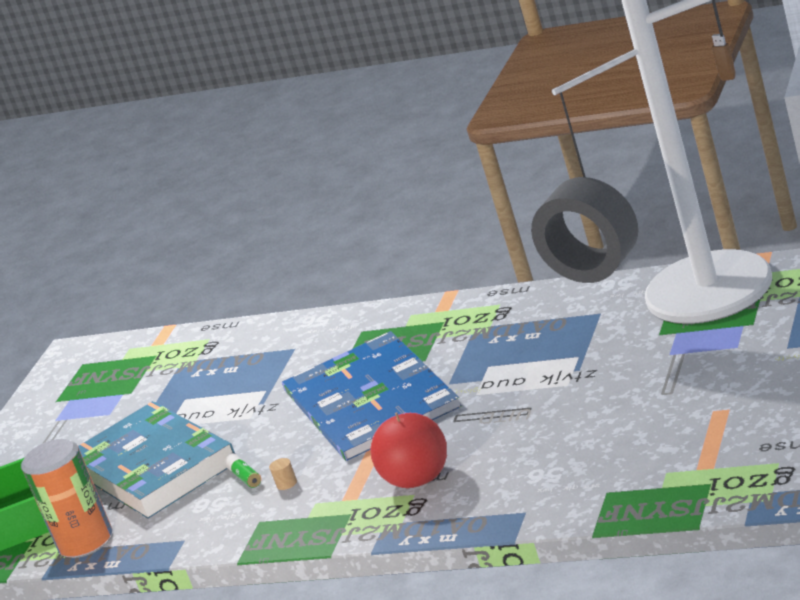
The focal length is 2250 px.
the USB stick at <723, 58> distance from lens ... 245 cm.
Distance (the USB stick at <723, 58>, the book at <368, 392>) ... 57 cm.
the book at <368, 392> depth value ... 264 cm.
the spot at <725, 205> range from camera ... 377 cm.
farther from camera (the spot at <727, 71> vs the spot at <765, 248>) ... The spot at <765, 248>.
the spot at <421, 373> to the spot at <727, 71> straight line ... 51 cm.
camera range to the spot at <80, 554> ... 252 cm.
